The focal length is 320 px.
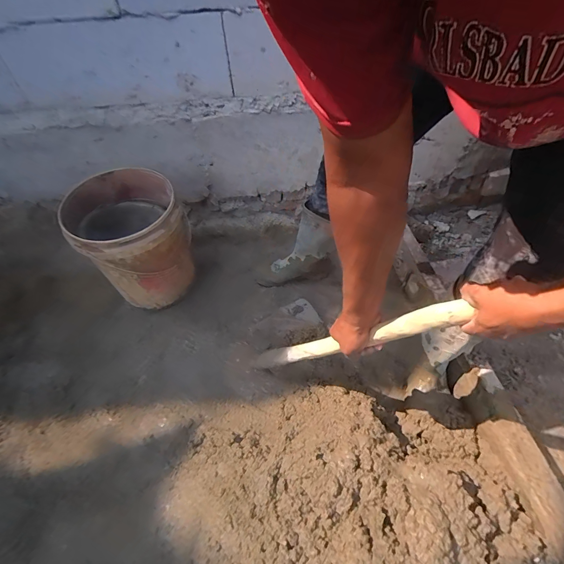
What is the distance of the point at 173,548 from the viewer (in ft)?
2.254

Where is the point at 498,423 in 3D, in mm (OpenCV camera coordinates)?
(472, 308, 688)

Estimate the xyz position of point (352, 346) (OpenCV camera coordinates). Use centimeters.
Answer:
(12.0, 11.0, 53.5)

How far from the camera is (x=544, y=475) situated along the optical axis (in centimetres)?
61.0

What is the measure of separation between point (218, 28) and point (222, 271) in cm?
71.0

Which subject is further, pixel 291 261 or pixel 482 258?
pixel 291 261

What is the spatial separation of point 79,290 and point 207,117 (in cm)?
69.8

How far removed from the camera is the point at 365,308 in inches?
19.53

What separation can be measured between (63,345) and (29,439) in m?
0.264

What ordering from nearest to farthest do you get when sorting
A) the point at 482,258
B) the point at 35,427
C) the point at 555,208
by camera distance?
the point at 555,208 → the point at 482,258 → the point at 35,427

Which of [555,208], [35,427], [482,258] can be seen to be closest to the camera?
[555,208]

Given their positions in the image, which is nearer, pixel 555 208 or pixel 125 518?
pixel 555 208

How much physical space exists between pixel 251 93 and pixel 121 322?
32.84 inches

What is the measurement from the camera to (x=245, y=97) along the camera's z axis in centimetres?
93.6

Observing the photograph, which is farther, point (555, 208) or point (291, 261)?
point (291, 261)

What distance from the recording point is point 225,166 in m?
1.031

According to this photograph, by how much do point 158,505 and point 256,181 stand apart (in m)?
0.984

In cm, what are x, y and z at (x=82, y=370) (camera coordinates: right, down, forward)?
(-60.7, 26.8, 96.0)

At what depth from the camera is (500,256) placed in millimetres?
537

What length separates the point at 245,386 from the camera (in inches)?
36.26

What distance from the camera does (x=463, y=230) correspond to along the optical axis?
1197 mm

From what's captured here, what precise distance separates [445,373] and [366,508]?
15.86 inches

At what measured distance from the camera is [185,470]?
2.523ft
